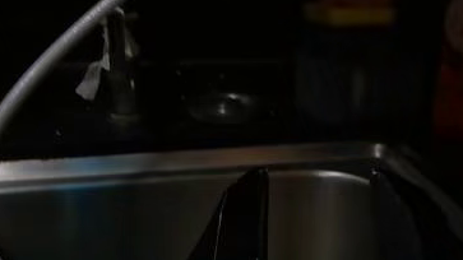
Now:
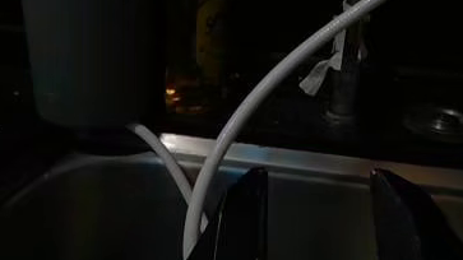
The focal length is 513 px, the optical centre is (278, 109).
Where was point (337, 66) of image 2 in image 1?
[107, 66]
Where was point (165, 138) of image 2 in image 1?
out of view
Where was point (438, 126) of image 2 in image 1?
[222, 111]
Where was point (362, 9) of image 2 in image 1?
[105, 7]
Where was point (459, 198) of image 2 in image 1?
[245, 172]
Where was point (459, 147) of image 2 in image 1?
[242, 126]
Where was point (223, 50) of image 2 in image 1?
out of view
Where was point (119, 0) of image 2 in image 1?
out of view
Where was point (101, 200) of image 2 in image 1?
out of view
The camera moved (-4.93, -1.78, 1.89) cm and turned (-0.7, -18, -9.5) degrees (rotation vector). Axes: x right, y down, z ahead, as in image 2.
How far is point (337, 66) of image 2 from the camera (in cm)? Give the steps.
In image 1: (107, 66)
Lens distortion: small
With the camera's turn undone = (107, 66) rotated by (0.7, 18, 9.5) degrees = (283, 49)
Parallax in x = 283 - 337 = -54 px
Pixels from centre = 283 - 278 = 5 px
Depth = (focal length × move right - pixels from centre × move ahead) / parallax = (513 × (-4.93) - 5 × 1.89) / (-54) = (-2529.09 - 9.45) / (-54) = -2538.54 / (-54) = 47.0 cm
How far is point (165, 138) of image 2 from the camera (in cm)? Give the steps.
In image 1: out of view, so can't triangulate
Depth ≈ 49.4 cm
